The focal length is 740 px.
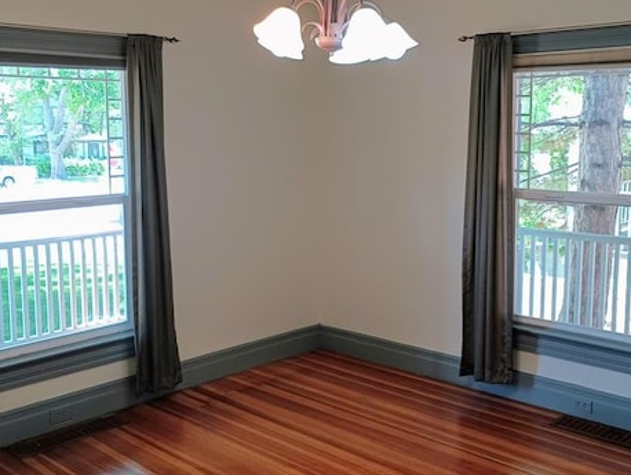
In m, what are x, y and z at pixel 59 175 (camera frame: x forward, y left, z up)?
(4.20, 1.45, 0.35)

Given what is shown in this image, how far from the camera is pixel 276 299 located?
547 cm

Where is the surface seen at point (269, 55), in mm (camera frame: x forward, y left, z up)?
(5119, 320, 1264)

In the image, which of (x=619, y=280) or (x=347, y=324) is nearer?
(x=619, y=280)

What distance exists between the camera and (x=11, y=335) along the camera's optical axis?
13.5 feet

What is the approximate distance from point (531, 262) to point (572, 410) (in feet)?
3.01

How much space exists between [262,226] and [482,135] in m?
1.72

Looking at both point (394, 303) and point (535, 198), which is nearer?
point (535, 198)

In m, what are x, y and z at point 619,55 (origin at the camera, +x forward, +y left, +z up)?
(3.94, -1.64, 0.98)

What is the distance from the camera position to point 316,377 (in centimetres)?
511

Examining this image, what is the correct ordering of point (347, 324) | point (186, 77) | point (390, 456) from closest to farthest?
point (390, 456) < point (186, 77) < point (347, 324)

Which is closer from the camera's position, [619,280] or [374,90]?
[619,280]

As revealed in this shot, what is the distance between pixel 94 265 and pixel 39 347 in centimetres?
57

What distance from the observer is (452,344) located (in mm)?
4933

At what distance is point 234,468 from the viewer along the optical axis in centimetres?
377

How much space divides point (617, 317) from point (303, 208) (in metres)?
2.36

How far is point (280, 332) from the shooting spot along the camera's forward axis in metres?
5.51

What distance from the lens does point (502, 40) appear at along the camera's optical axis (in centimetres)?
431

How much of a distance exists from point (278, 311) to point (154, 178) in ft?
5.10

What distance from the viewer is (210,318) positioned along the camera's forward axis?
16.5 ft

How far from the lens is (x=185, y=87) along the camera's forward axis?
4674 mm

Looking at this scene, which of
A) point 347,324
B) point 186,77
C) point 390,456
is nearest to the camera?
point 390,456

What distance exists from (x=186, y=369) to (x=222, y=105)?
1764mm
